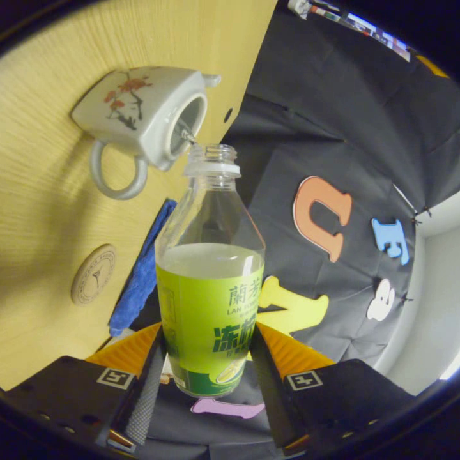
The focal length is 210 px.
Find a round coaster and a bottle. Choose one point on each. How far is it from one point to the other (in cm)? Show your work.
Round coaster: at (92, 276), depth ≈ 22.5 cm
Bottle: at (209, 245), depth ≈ 9.3 cm
Difference across the image ≈ 16.1 cm
Depth difference = 22.5 - 9.3 = 13.2 cm
Straight-line distance = √(difference across the image² + depth difference²) = √(16.1² + 13.2²) = 20.8 cm
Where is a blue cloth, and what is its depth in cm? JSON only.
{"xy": [141, 285], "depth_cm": 42.7}
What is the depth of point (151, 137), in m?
0.084
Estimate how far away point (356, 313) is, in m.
0.723
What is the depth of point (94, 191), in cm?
17.1
